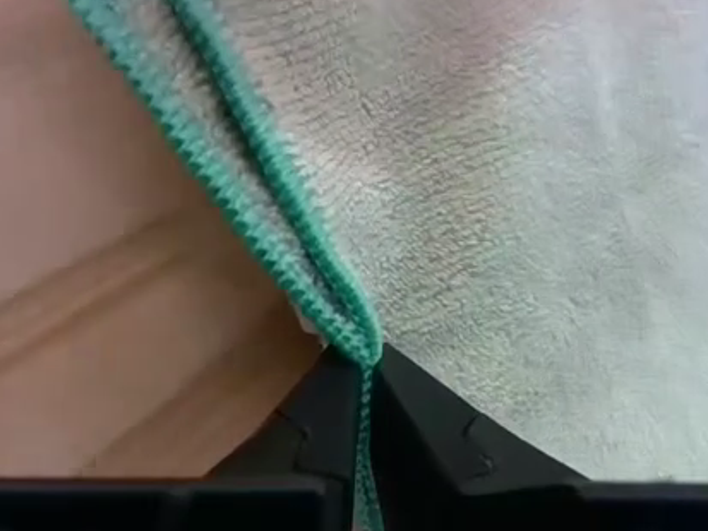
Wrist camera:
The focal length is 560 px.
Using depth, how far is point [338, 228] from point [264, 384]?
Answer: Approximately 35 mm
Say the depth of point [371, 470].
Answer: Approximately 93 mm
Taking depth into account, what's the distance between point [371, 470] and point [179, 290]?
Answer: Approximately 47 mm
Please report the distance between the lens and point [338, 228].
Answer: Approximately 111 mm
